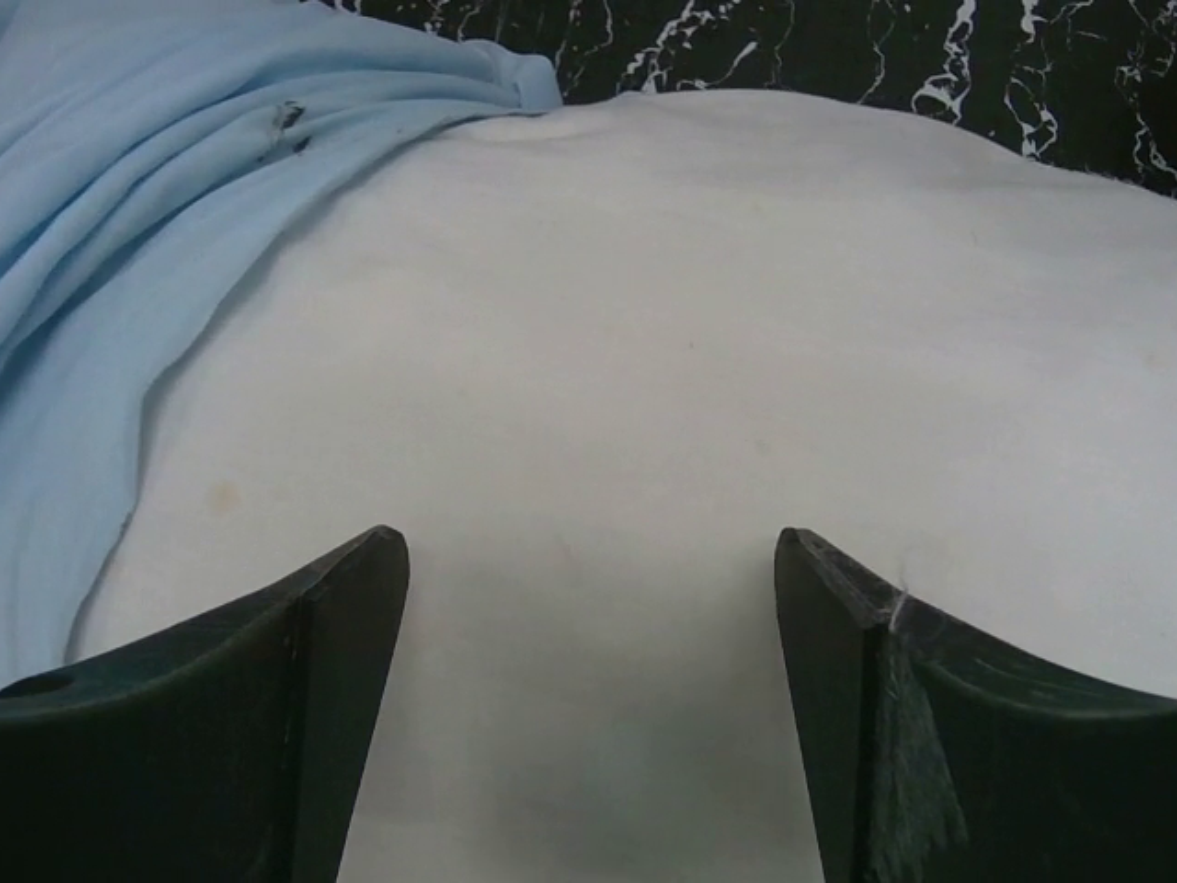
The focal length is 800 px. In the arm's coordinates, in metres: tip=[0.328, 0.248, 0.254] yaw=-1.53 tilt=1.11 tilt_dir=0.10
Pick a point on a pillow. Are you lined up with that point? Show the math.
Pillow: pixel (765, 333)
Going straight down, the gripper lands at: (600, 553)
Offset right in the image ≈ 0.038 m
Offset up in the image ≈ 0.051 m
Image right, in the arm's axes = (cos(yaw), sin(yaw)) = (cos(-1.53), sin(-1.53)) = (0.041, -0.999)
Image up, in the arm's axes = (-sin(yaw), cos(yaw)) = (0.999, 0.041)
Move = offset right · image right + offset up · image up = 0.038 · (0.041, -0.999) + 0.051 · (0.999, 0.041) = (0.053, -0.036) m
Target = tip + move = (0.328, 0.248) + (0.053, -0.036) = (0.381, 0.212) m
Distance to move = √(0.053² + (-0.036)²) = 0.064 m
Lined up (within 0.02 m)? 0.064 ≥ 0.02, so no
